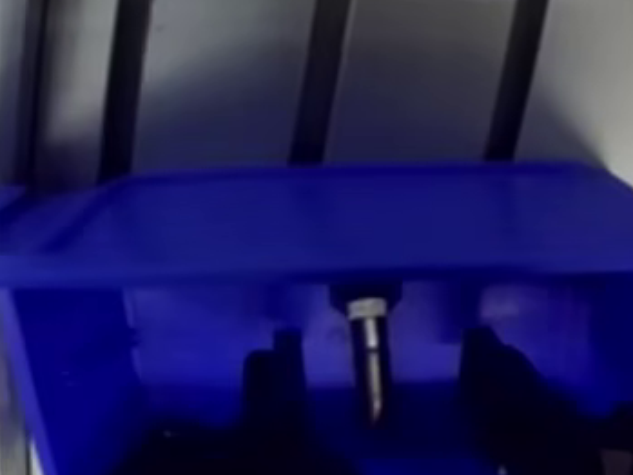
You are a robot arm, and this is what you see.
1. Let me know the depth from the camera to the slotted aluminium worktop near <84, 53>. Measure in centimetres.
Approx. 17.1 centimetres.
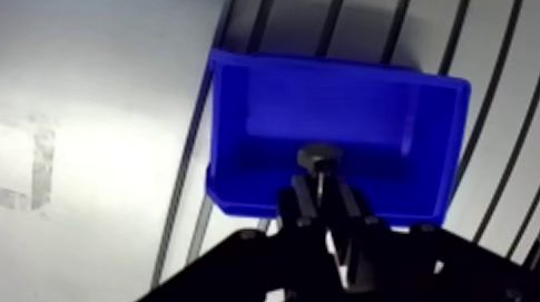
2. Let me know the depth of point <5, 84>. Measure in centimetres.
Approx. 30.7 centimetres.
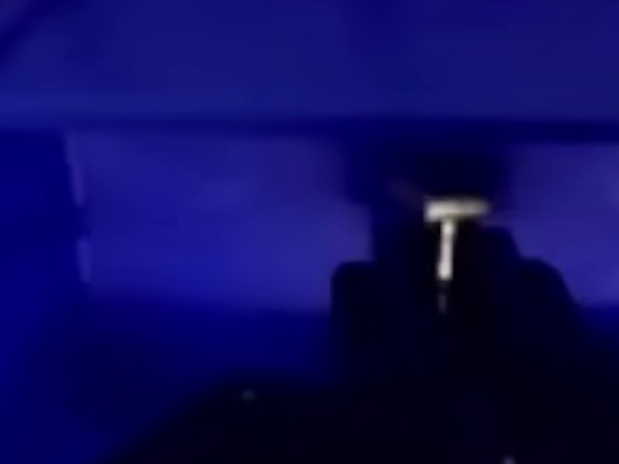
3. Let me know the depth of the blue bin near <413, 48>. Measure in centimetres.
Approx. 13.9 centimetres.
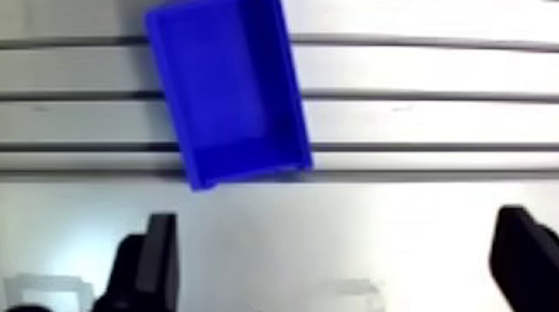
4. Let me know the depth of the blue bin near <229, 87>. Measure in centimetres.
Approx. 57.4 centimetres.
